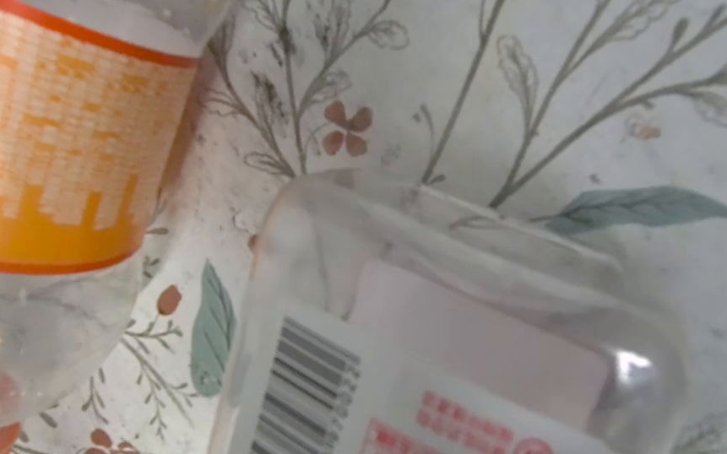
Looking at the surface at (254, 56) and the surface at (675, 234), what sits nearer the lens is the surface at (675, 234).
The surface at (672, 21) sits 4 inches from the camera.
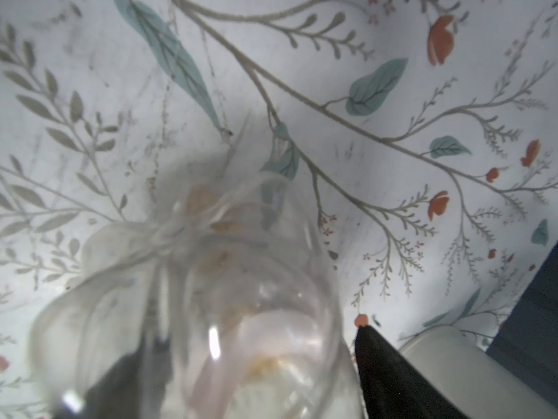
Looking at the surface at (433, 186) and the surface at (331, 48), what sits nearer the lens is the surface at (331, 48).
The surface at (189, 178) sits 3 inches from the camera.
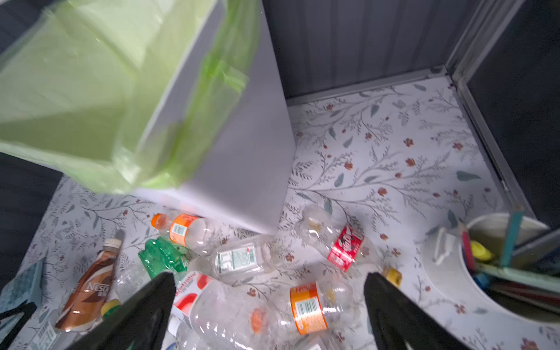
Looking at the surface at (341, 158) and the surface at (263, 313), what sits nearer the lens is the surface at (263, 313).
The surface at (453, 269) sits 8 inches from the camera.
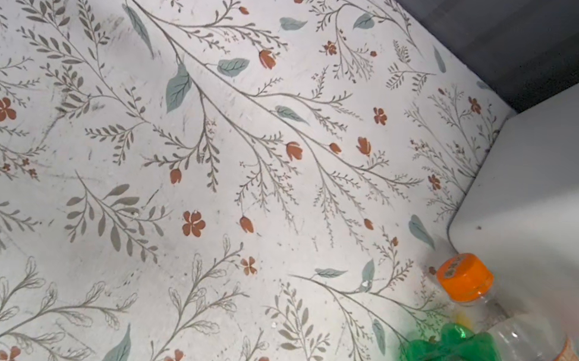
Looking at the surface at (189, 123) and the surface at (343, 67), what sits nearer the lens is the surface at (189, 123).
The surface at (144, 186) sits 9 inches from the camera.
